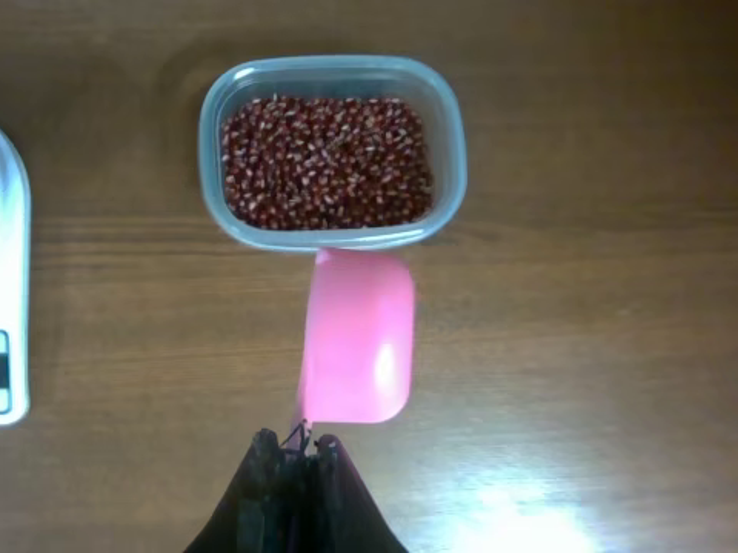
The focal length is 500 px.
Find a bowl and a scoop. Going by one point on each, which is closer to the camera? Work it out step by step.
Bowl: at (308, 76), depth ≈ 31.3 cm
Scoop: at (352, 390), depth ≈ 10.5 cm
Compare the depths: 10.5 < 31.3
Closer to the camera: scoop
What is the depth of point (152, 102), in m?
0.37
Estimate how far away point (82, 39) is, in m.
0.37
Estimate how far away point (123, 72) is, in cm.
37.4
